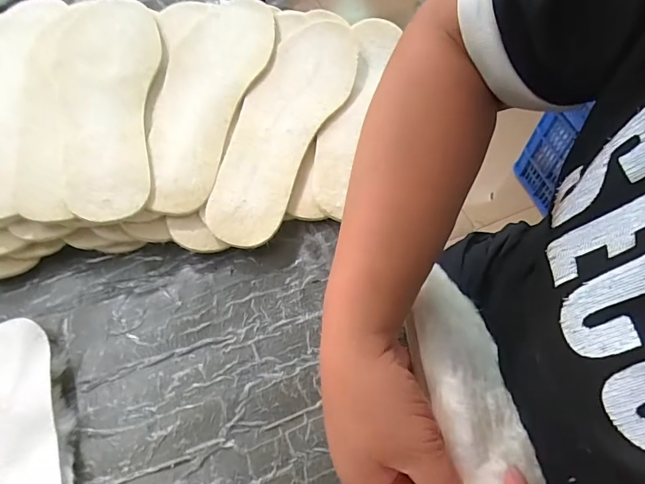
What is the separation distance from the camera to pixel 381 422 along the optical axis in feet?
0.73

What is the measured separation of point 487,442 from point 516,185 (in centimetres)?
129.7

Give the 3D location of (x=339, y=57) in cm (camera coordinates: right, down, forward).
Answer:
(1.7, -19.3, 44.9)

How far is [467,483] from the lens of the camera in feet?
0.79

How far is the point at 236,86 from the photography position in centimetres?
41.6

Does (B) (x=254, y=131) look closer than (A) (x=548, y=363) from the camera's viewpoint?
No

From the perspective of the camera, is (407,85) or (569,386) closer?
(569,386)

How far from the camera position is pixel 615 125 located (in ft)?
0.67

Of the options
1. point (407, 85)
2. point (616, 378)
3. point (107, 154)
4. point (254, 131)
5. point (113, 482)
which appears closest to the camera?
point (616, 378)

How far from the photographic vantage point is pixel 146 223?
354 mm

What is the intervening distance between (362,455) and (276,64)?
0.36 meters

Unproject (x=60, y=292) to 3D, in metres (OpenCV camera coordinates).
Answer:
(-0.220, 0.043, 0.362)

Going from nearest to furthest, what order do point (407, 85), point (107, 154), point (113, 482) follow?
point (407, 85) → point (113, 482) → point (107, 154)

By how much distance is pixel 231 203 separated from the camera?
36.2 cm

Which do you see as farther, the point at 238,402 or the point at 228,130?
the point at 228,130

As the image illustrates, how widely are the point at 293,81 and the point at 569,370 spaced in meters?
0.35

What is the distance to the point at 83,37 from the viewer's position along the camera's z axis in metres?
0.41

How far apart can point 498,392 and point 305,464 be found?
0.14 meters

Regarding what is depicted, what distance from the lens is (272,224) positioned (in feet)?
1.17

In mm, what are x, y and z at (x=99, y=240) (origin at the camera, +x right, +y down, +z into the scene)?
(-184, -1, 355)

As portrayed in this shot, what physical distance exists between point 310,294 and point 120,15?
1.132 ft

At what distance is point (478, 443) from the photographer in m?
0.25

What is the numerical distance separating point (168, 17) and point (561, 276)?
1.460ft
